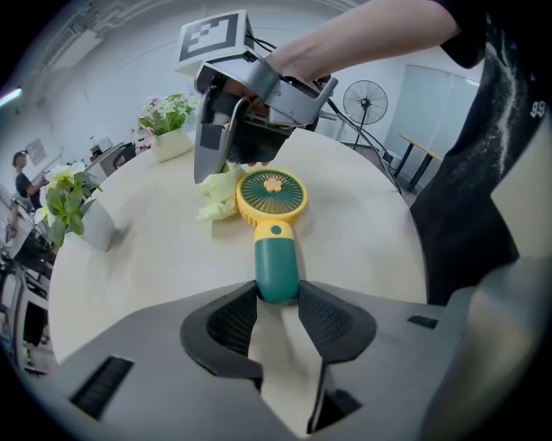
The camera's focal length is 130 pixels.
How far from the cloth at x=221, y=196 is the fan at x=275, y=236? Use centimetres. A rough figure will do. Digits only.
7
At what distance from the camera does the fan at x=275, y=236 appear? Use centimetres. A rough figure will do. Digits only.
12
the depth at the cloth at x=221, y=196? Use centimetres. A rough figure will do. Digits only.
14
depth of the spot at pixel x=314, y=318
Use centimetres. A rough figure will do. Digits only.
8
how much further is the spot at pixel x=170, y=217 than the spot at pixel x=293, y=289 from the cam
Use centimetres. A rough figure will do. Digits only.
6
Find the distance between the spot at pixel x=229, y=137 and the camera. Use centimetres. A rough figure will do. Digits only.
11
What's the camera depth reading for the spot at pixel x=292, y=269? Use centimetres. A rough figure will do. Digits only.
11
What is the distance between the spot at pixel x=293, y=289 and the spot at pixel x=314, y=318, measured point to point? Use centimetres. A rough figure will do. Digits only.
3
